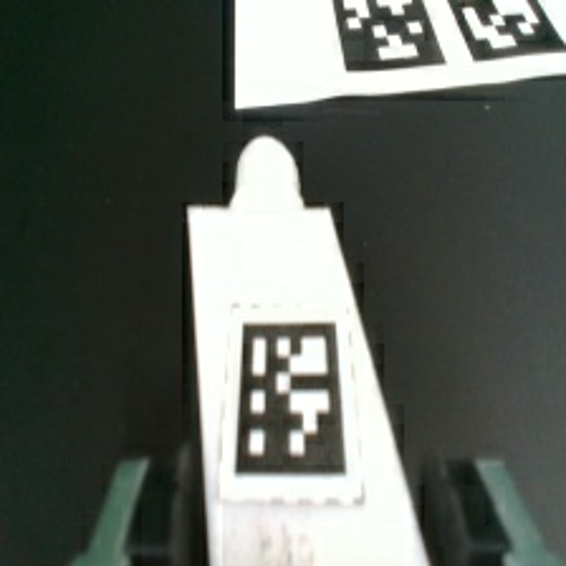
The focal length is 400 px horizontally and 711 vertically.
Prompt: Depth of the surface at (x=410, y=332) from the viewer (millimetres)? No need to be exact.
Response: Around 128 mm

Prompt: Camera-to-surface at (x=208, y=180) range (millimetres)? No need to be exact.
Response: Around 159 mm

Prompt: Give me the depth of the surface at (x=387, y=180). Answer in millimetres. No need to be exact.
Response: Around 157 mm

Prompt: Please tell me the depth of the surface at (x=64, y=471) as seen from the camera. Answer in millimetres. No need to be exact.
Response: Around 111 mm

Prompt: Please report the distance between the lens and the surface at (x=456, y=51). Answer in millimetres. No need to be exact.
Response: Around 194 mm

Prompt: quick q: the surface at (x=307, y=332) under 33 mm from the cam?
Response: No

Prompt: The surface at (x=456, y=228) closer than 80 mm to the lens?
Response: No

